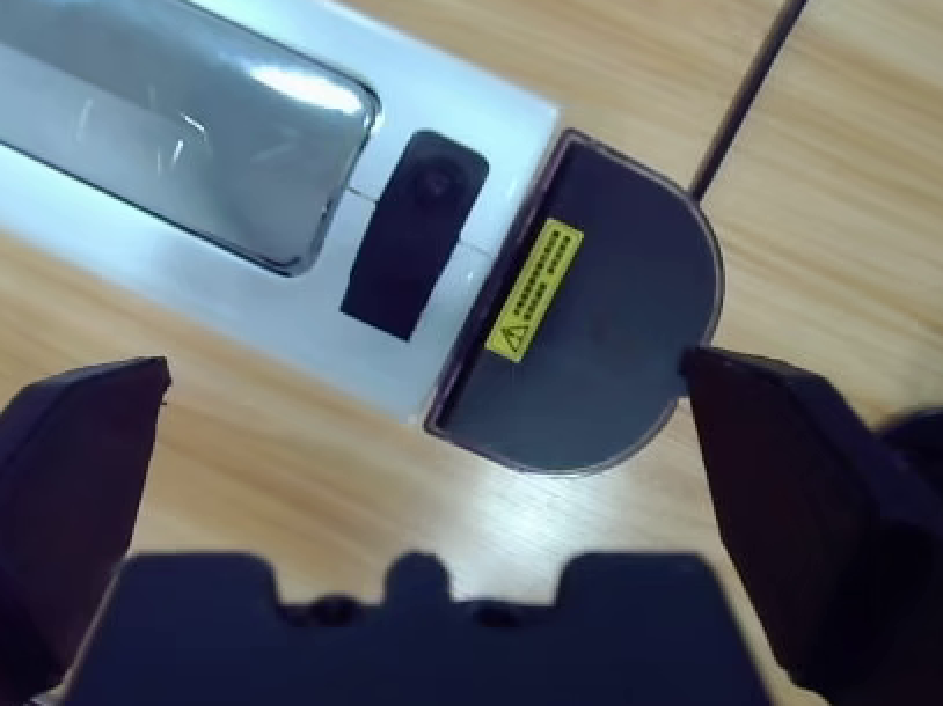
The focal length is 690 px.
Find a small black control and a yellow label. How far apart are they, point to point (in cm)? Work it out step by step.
Small black control: pixel (436, 181), depth ≈ 16.3 cm
Yellow label: pixel (554, 246), depth ≈ 21.5 cm
Gap across the image ≈ 3.9 cm
Depth gap = 21.5 - 16.3 = 5.2 cm
Distance = √(gap across the image² + depth gap²) = √(3.9² + 5.2²) = 6.5 cm
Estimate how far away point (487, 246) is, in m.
0.16
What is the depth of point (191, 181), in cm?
16.8
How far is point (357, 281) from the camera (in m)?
0.17
